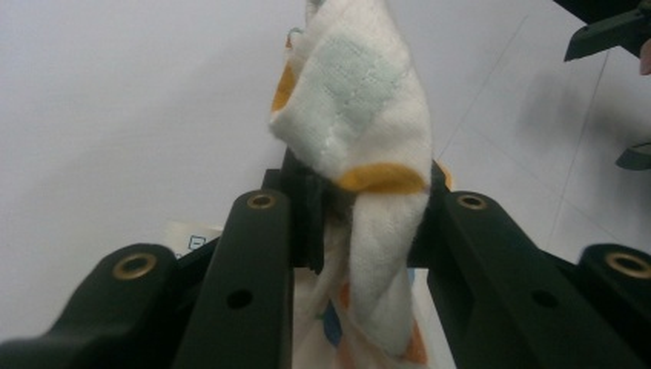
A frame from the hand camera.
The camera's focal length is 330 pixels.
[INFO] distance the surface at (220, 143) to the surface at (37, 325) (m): 0.108
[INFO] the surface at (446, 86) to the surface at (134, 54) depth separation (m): 0.066
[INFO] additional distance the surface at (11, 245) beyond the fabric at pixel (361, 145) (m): 0.057
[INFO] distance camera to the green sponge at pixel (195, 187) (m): Green sponge not visible.
